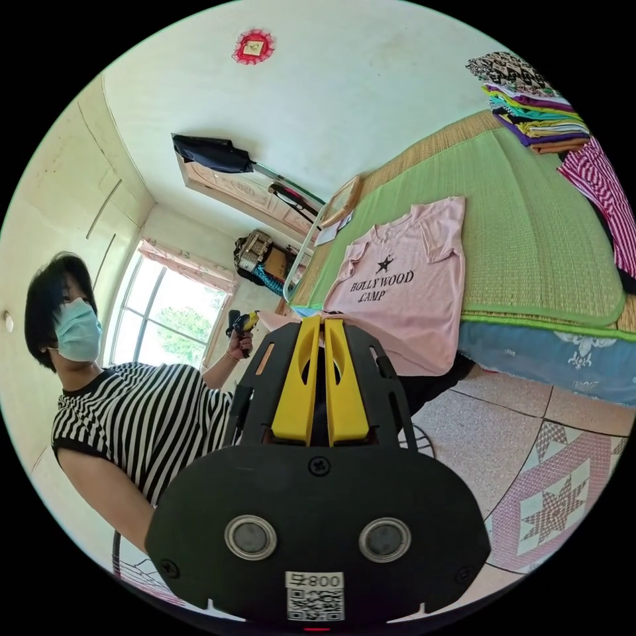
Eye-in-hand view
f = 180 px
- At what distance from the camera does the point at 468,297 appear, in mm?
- 367mm.
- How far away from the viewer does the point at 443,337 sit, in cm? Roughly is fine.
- 38cm.
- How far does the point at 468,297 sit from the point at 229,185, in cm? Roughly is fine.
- 285cm.
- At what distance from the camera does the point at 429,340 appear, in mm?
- 408mm.
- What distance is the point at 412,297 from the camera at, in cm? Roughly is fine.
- 51cm.
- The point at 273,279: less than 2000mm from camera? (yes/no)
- No.
